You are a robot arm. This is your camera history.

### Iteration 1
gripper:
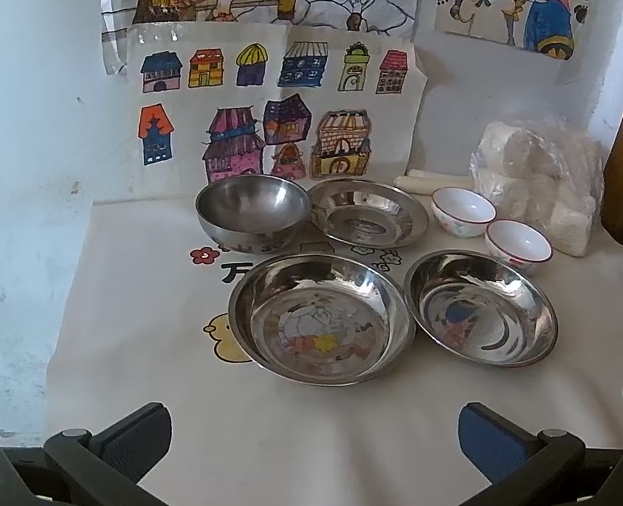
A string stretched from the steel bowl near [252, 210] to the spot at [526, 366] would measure 354 millimeters.
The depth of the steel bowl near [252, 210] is 531 millimeters.
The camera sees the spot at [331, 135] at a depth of 600 millimeters.

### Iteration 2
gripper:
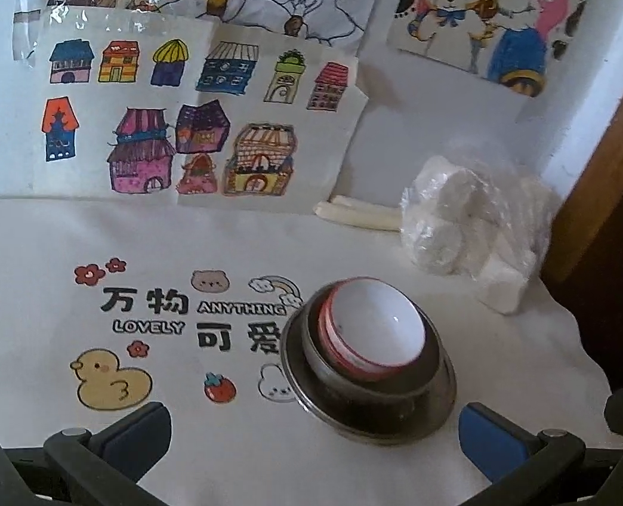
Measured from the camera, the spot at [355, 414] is 345 millimeters away.
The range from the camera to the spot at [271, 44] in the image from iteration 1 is 501 millimeters.
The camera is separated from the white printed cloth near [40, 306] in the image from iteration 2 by 376 millimeters.
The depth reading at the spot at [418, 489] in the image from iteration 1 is 300 millimeters.
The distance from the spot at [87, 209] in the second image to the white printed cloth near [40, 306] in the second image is 159 millimeters.
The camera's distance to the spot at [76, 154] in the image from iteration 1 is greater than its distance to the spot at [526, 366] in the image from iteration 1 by 121 millimeters.
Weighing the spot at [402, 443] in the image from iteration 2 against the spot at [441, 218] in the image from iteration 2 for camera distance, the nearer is the spot at [402, 443] in the image from iteration 2.
